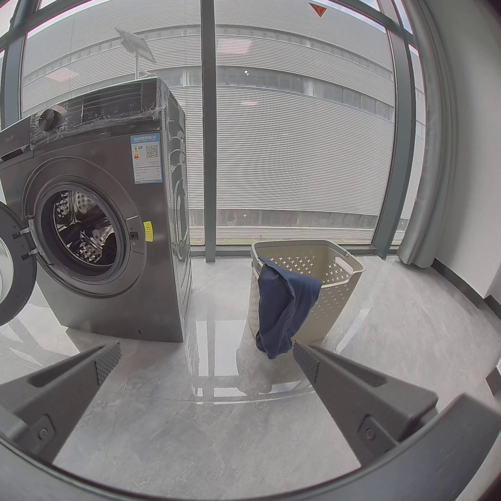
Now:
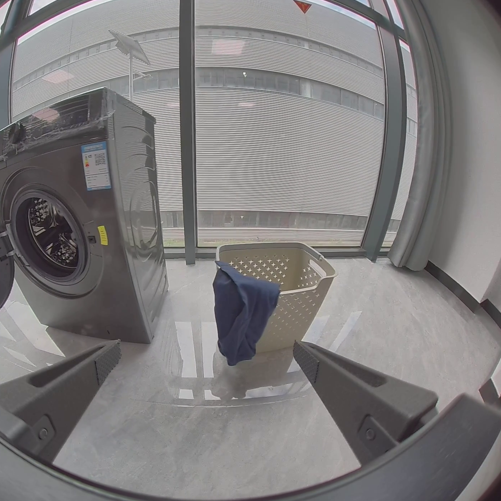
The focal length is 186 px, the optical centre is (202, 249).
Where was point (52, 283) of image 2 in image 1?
[79, 283]
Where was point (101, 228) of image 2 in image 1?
[147, 224]
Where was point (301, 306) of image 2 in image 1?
[333, 300]
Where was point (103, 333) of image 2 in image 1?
[133, 333]
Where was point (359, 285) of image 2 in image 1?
[373, 281]
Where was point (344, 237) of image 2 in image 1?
[350, 235]
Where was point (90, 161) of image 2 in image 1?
[140, 153]
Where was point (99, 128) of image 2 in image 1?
[153, 118]
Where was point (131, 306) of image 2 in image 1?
[169, 305]
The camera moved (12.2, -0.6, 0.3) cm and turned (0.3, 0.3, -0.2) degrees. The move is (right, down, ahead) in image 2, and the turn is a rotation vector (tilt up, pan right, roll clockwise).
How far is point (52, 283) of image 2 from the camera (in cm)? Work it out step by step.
Same point in image 1: (79, 283)
Lens distortion: too large to triangulate
Depth ≈ 56.1 cm
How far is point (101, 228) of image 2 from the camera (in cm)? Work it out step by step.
Same point in image 1: (147, 224)
Lens distortion: too large to triangulate
Depth ≈ 44.5 cm
